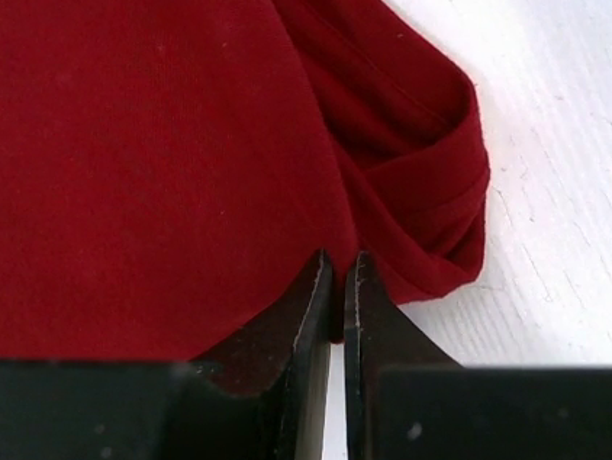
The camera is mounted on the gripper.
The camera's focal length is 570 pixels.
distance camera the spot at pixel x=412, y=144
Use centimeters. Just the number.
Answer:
16.4
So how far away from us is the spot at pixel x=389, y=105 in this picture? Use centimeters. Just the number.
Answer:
16.3
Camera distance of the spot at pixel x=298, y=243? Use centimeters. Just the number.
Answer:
16.5
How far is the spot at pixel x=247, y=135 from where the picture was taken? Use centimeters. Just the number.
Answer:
16.5
